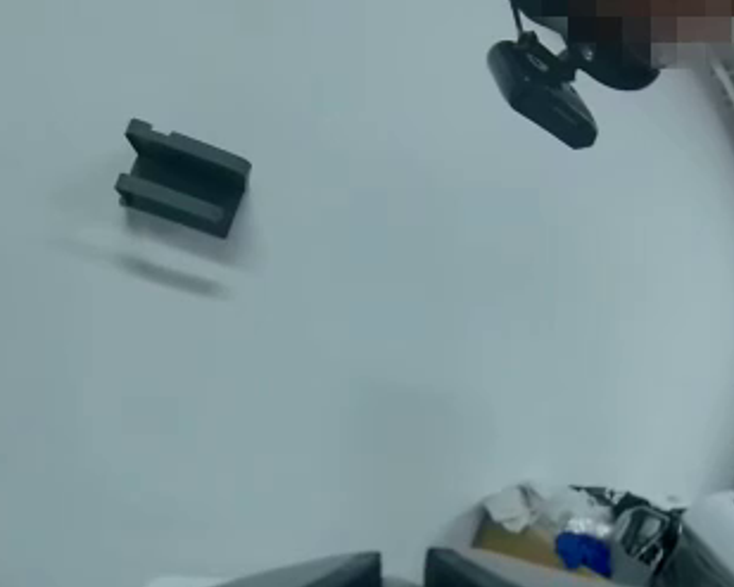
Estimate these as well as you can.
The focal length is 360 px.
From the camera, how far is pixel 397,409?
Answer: approx. 65.6 cm
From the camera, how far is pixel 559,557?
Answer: approx. 52.5 cm
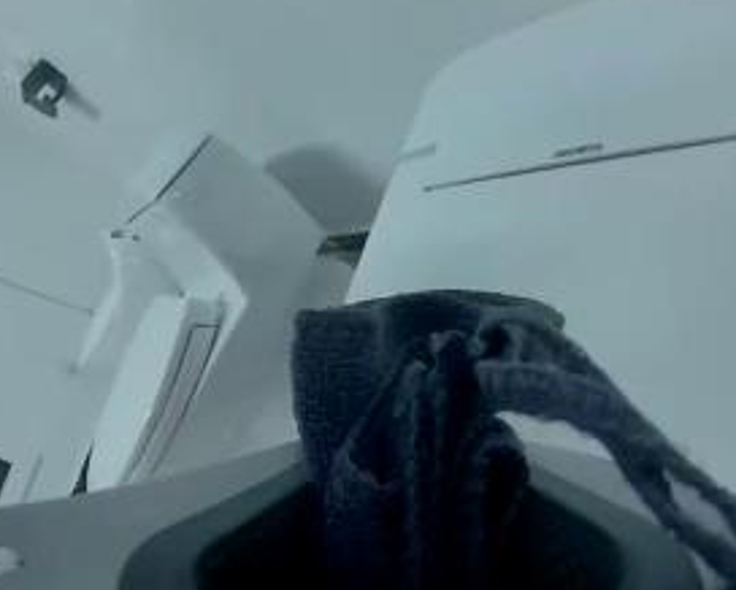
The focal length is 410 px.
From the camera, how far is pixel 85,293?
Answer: approx. 191.5 cm
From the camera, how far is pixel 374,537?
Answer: approx. 7.9 cm
